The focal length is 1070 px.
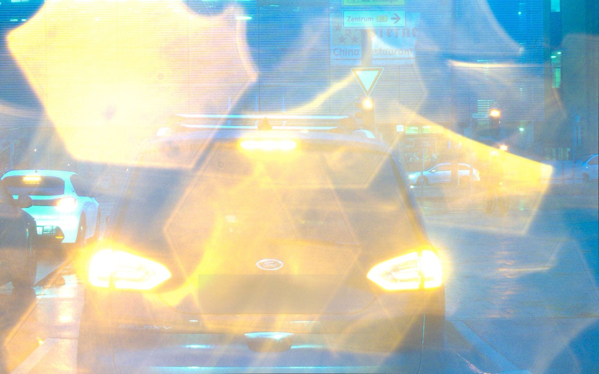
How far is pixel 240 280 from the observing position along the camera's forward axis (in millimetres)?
4715

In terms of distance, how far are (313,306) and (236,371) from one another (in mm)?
440

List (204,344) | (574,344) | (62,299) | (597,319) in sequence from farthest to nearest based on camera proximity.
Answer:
(62,299), (597,319), (574,344), (204,344)

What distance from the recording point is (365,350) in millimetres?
4715

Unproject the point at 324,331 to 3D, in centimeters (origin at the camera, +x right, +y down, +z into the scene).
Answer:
(12, 65, 472)

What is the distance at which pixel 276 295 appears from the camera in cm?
473

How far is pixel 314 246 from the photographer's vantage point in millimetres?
4727

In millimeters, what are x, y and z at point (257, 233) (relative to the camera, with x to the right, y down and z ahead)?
(-179, 222, 4768)

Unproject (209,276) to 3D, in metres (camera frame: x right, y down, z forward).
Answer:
(-0.39, 0.41, 4.72)

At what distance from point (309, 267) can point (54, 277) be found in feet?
45.2

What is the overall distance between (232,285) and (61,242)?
1360cm

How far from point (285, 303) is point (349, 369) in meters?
0.40

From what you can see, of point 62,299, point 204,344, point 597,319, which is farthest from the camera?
point 62,299

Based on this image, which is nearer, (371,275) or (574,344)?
(371,275)

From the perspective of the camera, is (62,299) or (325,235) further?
(62,299)

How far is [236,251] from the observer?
4704 millimetres

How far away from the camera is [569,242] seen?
1827 cm

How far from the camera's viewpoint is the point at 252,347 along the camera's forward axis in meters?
4.67

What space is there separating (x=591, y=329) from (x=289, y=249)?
230 inches

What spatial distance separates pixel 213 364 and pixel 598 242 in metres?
14.5

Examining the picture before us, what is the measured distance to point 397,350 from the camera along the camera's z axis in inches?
186

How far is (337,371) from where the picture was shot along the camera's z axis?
185 inches
